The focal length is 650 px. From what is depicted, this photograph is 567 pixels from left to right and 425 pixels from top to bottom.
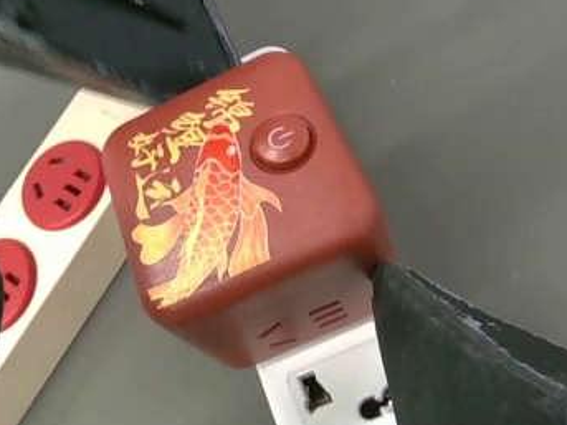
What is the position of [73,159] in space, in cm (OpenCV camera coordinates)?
(-7.9, -2.0, 23.7)

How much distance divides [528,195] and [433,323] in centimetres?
12.0

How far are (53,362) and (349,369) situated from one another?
0.366 feet

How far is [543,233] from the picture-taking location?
0.705 feet

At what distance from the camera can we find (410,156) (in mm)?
237

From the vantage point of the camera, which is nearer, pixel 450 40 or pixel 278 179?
pixel 278 179

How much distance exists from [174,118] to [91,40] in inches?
1.25

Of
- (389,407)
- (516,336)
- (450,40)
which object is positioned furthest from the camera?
(450,40)

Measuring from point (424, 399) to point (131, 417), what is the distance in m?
0.14

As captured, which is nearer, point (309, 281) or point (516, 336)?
point (516, 336)

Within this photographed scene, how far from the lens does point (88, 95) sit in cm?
24.8

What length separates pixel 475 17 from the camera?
0.25m

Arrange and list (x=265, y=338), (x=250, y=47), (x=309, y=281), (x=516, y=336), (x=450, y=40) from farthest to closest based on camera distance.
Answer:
1. (x=250, y=47)
2. (x=450, y=40)
3. (x=265, y=338)
4. (x=309, y=281)
5. (x=516, y=336)

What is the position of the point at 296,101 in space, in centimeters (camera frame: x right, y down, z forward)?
(0.3, -2.5, 14.8)

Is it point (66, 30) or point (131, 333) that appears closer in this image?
point (66, 30)

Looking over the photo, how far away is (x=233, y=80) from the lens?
0.505ft

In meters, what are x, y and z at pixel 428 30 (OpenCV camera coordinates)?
(0.055, -0.070, 0.255)

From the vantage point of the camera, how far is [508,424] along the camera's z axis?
0.09 meters

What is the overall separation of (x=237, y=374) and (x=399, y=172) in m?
0.09

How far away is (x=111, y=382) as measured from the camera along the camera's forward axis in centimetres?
23.3

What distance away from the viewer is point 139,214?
0.14 metres

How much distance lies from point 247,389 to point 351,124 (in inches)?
4.08

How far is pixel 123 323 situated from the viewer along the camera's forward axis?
0.24 m
